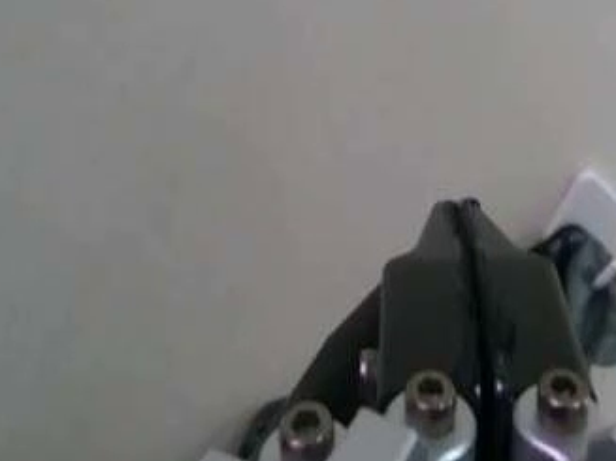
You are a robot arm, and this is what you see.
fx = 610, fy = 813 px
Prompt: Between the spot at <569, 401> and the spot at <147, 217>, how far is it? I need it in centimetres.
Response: Around 26.0 centimetres.

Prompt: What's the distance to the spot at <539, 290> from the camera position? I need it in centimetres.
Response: Around 10.7 centimetres.

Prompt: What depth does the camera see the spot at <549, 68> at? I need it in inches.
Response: It's roughly 13.7 inches from the lens.

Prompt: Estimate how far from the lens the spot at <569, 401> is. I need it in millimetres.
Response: It's 83 millimetres away.

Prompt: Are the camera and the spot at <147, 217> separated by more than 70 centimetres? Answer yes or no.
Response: No.

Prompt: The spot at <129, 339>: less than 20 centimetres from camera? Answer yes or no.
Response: No.

